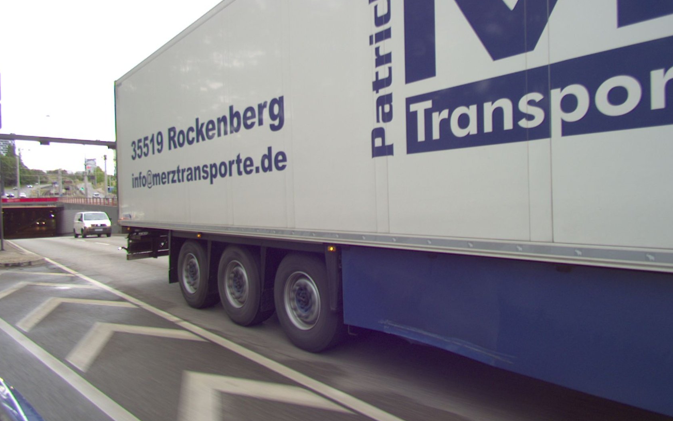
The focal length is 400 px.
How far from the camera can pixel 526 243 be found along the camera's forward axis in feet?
7.77

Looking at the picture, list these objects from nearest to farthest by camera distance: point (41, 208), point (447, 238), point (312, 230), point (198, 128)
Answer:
point (447, 238) < point (312, 230) < point (198, 128) < point (41, 208)

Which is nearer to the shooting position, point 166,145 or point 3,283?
point 166,145

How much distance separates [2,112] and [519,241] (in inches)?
1071

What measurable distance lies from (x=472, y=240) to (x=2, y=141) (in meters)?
26.1

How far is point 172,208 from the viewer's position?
6168mm

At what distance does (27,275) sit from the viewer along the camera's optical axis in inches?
365

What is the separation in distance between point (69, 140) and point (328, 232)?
24648 mm

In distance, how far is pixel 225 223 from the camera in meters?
4.98

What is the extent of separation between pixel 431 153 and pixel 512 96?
0.66m

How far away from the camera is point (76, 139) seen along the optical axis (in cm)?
2283

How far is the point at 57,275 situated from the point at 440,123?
9.56 m

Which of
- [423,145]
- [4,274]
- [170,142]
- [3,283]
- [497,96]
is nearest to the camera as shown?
[497,96]

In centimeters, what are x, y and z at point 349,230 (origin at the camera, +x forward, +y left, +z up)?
(341, -11, -16)

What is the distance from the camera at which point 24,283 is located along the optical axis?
26.9 ft

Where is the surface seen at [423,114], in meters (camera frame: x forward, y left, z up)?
(2.93, -0.64, 0.69)

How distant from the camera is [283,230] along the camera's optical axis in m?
4.12

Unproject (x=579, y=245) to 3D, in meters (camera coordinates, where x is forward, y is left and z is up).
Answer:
(2.23, -1.34, -0.18)

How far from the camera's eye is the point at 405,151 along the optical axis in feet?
10.1

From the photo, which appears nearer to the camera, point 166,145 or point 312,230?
point 312,230

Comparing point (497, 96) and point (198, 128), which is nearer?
point (497, 96)

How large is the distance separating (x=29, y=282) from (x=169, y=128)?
209 inches

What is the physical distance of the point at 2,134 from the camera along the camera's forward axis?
20583 millimetres
